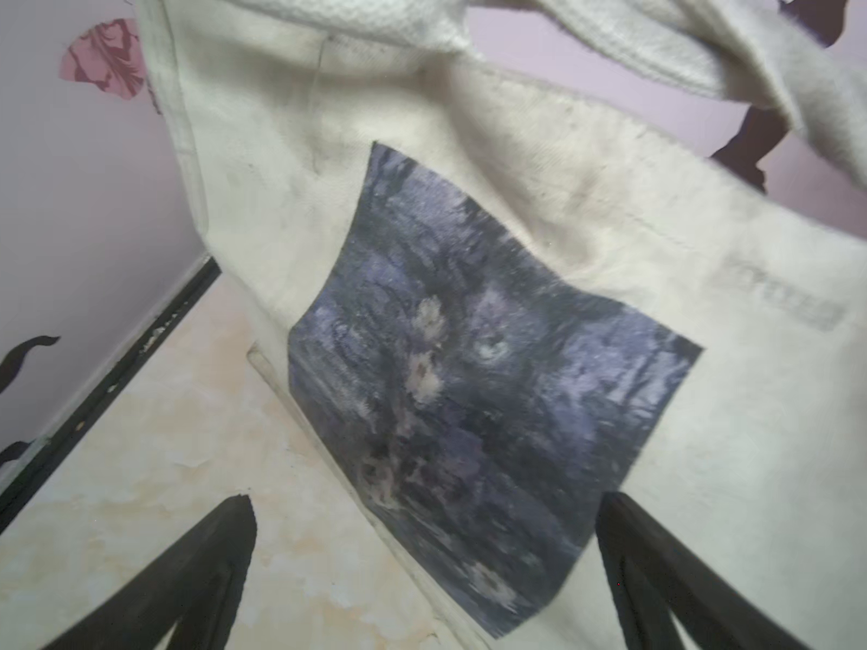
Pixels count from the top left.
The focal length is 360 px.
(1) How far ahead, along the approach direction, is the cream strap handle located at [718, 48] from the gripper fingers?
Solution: I'd say 7.6 centimeters.
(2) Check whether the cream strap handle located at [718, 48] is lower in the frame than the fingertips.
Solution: No.
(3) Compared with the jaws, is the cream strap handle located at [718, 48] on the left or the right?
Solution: Right, judging by the image.
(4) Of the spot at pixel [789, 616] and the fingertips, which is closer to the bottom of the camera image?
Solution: The spot at pixel [789, 616] is closer to the bottom edge than the fingertips.
